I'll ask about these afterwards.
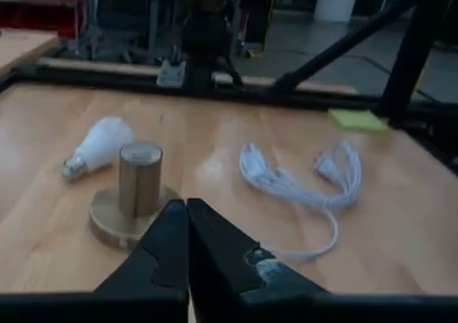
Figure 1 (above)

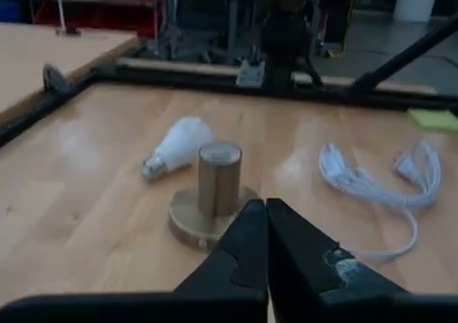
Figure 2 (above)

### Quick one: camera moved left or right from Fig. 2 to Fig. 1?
Right

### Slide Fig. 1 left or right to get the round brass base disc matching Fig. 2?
Right

